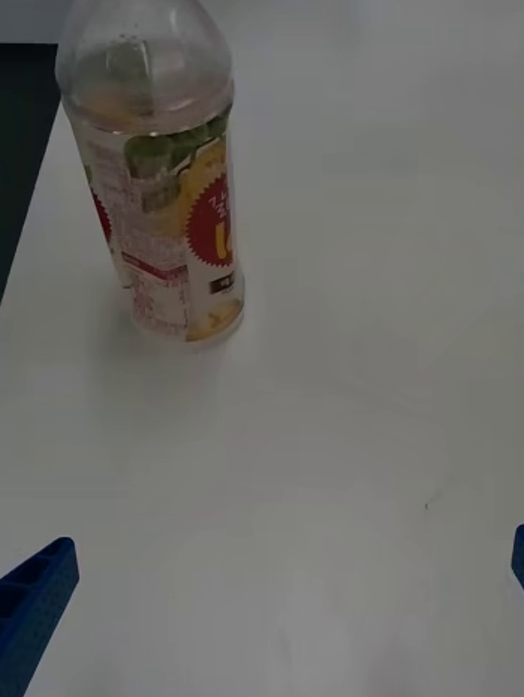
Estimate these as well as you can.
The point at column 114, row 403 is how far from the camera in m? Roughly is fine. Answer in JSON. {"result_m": 0.30}
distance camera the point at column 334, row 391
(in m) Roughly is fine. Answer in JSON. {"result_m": 0.31}
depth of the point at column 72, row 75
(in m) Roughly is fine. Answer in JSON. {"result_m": 0.21}
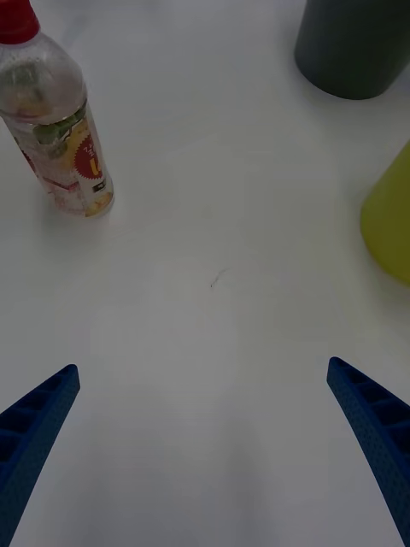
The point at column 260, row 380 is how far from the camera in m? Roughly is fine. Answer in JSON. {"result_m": 0.32}
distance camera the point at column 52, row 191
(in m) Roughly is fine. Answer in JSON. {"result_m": 0.32}
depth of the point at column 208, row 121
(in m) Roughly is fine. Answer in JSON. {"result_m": 0.43}
